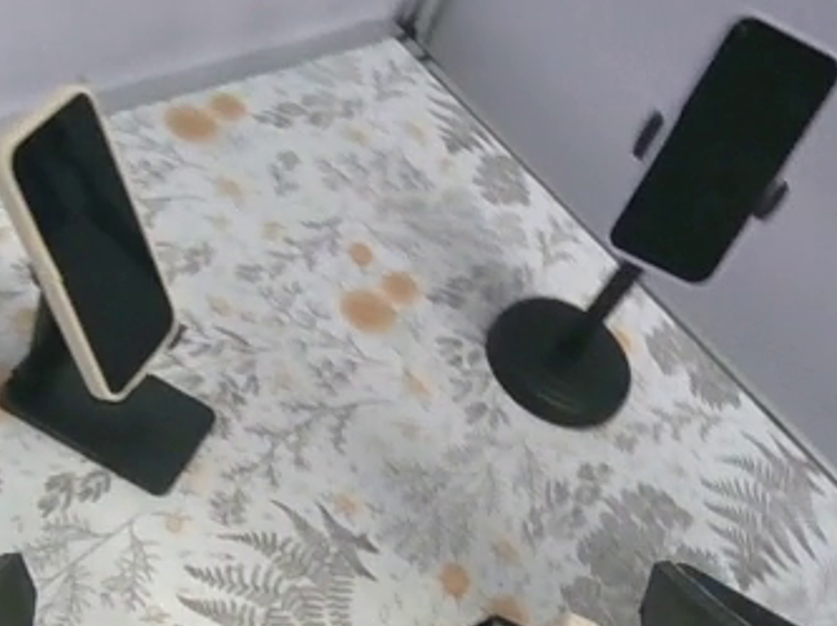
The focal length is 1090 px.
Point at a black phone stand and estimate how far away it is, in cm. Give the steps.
Pixel: (142, 433)
Edges: (26, 355), (188, 461)
Size in pixels = √((188 - 26)² + (461 - 355)²) = 194 px
Actual size ≈ 11.1 cm
Depth = focal length × actual size / size in pixels = 1090 × 11.1 / 194 = 62.4 cm
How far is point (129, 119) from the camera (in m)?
0.792
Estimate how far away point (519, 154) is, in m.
0.940
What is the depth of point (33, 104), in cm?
77.5
